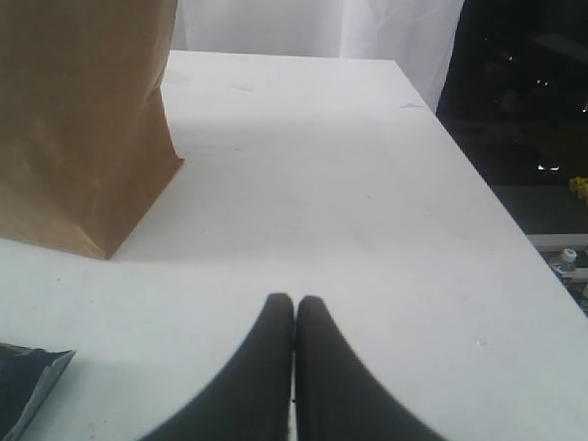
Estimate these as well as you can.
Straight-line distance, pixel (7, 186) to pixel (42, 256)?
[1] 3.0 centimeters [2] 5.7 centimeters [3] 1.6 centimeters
2
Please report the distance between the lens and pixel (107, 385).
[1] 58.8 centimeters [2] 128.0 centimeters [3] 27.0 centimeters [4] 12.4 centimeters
3
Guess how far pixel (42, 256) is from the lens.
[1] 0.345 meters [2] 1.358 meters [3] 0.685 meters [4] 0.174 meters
1
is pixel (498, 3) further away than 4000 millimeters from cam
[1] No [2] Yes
1
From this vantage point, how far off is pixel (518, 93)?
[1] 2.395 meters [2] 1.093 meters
1
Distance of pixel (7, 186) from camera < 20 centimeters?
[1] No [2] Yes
1
